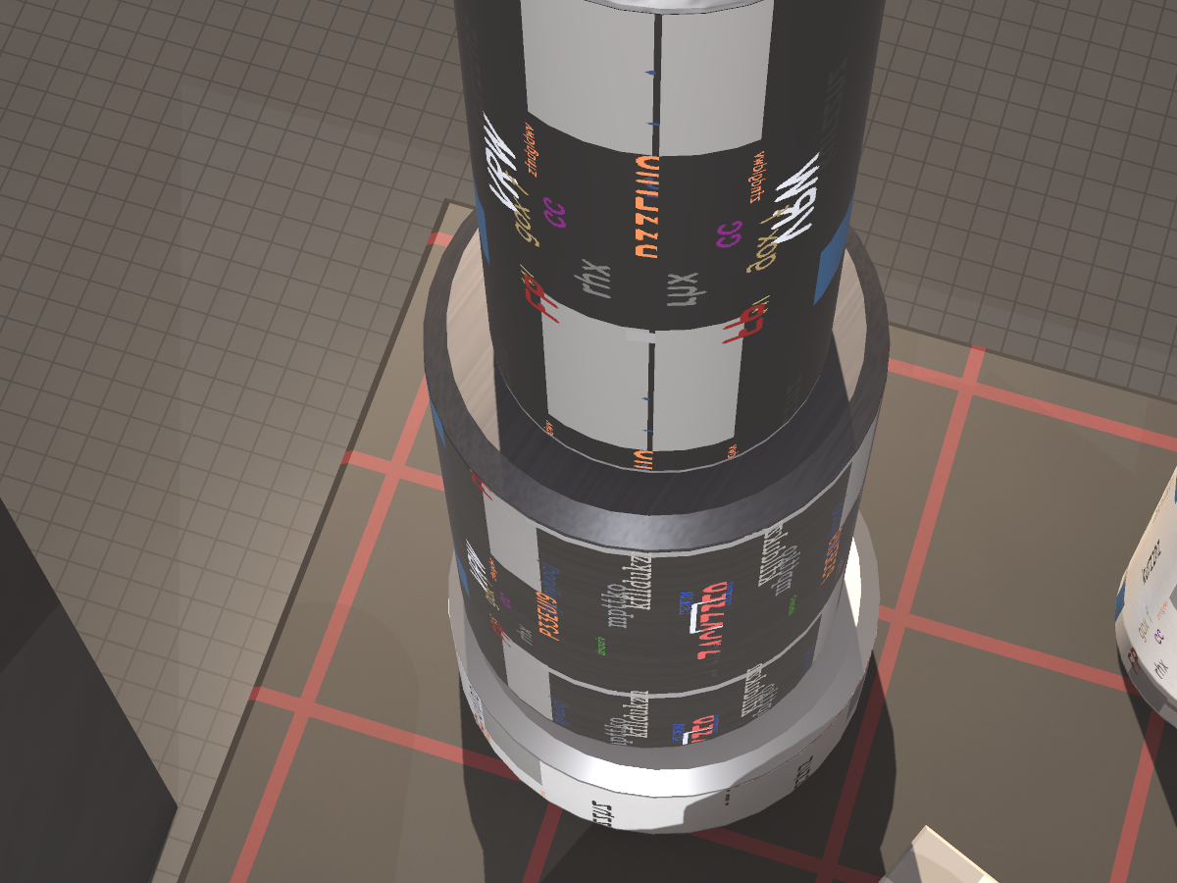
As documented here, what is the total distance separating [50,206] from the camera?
4.691 ft

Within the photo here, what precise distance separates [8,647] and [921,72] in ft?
2.262

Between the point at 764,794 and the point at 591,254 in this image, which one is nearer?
the point at 591,254

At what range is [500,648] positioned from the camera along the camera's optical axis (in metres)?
0.475

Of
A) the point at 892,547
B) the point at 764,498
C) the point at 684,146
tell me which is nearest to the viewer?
the point at 684,146

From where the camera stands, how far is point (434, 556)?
54.7cm

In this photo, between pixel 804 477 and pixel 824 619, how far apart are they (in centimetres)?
8.2

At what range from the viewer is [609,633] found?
432 millimetres

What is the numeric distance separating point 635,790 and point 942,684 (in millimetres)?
78

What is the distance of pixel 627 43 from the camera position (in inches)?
11.19

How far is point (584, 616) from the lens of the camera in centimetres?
42.9

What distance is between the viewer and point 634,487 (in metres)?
0.396

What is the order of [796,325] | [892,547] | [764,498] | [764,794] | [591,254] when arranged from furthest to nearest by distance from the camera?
[892,547], [764,794], [764,498], [796,325], [591,254]

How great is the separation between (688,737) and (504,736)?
0.040 m

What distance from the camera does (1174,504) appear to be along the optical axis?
1.562ft

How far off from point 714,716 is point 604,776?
29 millimetres

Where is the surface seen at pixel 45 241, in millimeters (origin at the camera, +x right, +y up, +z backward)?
(-297, 109, -1421)

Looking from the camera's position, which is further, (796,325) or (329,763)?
(329,763)

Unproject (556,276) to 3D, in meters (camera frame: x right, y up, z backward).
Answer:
(-0.004, 0.022, -0.343)

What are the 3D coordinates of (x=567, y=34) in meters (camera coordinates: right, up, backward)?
(-0.002, 0.045, -0.287)

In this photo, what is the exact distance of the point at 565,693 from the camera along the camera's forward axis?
47.1 cm

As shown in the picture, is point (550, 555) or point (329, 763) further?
point (329, 763)

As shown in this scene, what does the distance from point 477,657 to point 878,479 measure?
0.103 m
